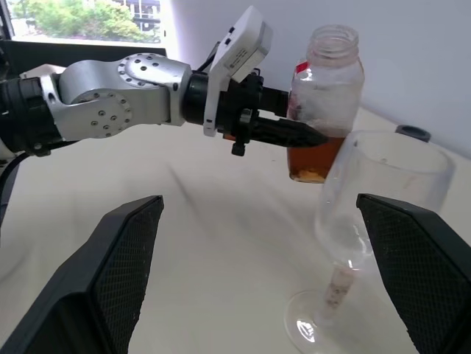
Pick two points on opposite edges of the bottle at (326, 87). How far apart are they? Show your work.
Real size ~ 14.9 cm
Opposite edges: (307, 181), (339, 25)
Size in pixels = sqrt((339 - 307)**2 + (181 - 25)**2) = 159 px
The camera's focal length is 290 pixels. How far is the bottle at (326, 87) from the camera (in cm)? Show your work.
Distance from the camera = focal length * real size / size in pixels = 290 * 14.9 / 159 = 27.2 cm
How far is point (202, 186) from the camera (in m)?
0.414
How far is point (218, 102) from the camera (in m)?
0.269
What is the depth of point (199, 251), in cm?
31.1
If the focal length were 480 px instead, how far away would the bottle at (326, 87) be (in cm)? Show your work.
Distance from the camera = focal length * real size / size in pixels = 480 * 14.9 / 159 = 45.0 cm
